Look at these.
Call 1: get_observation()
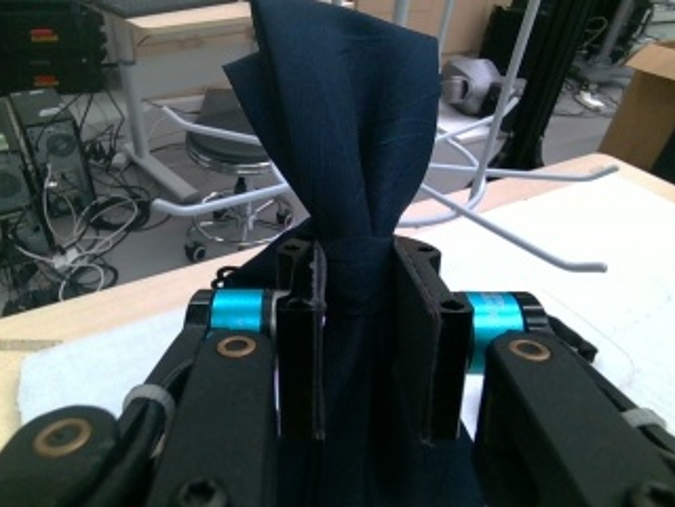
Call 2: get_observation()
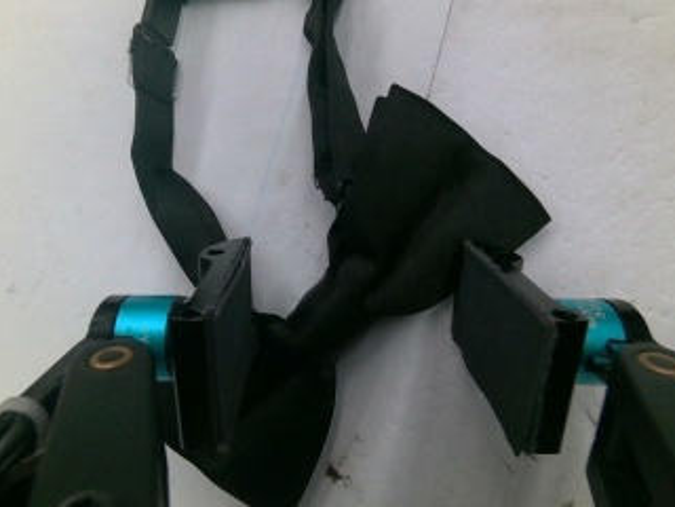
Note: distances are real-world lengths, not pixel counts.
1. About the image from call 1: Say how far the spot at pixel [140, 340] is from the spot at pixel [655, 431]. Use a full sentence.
The spot at pixel [140, 340] and the spot at pixel [655, 431] sit about 376 millimetres from each other.
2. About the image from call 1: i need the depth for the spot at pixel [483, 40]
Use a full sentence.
The depth at the spot at pixel [483, 40] is 3158 millimetres.
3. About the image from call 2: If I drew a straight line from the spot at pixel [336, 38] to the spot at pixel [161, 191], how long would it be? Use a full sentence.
The spot at pixel [336, 38] and the spot at pixel [161, 191] sit about 64 millimetres from each other.
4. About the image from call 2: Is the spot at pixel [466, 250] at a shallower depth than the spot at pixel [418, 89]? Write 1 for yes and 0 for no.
1
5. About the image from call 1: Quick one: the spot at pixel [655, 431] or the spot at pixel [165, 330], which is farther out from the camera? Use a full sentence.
Measured from the camera, the farther of the spot at pixel [165, 330] and the spot at pixel [655, 431] is the spot at pixel [165, 330].
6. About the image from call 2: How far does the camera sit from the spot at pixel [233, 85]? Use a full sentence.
The spot at pixel [233, 85] is at a depth of 131 millimetres.
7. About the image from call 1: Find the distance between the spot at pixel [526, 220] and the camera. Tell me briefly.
The depth of the spot at pixel [526, 220] is 580 millimetres.
